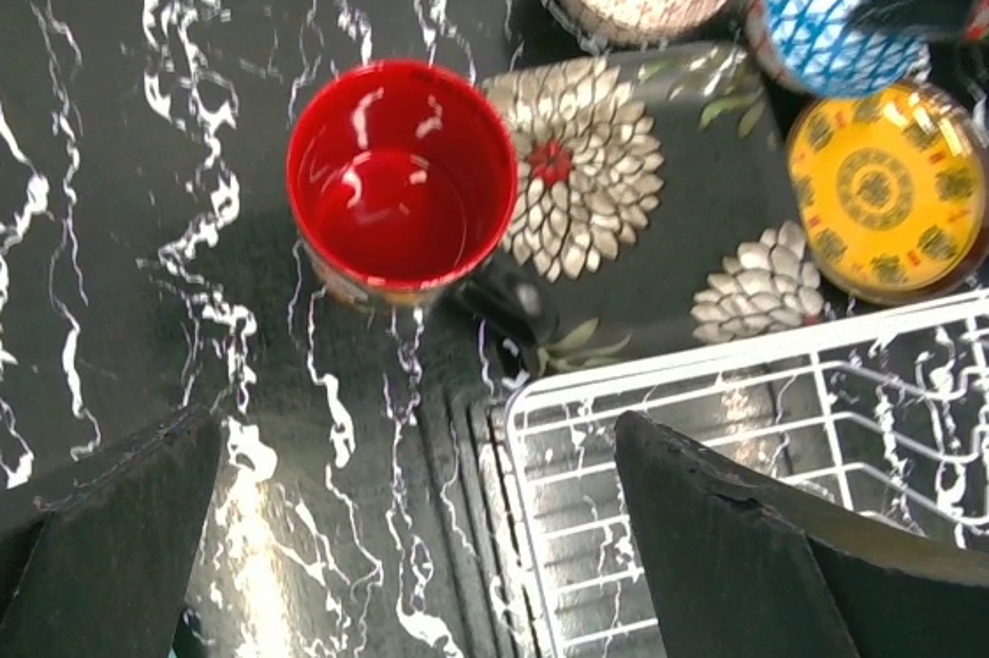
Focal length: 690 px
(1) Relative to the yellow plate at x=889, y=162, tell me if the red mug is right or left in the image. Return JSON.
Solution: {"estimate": "left"}
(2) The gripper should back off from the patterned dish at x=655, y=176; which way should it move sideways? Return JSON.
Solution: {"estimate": "left"}
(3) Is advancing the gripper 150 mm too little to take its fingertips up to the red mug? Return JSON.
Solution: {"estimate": true}
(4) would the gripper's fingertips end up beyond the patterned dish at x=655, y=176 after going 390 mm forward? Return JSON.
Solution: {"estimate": true}
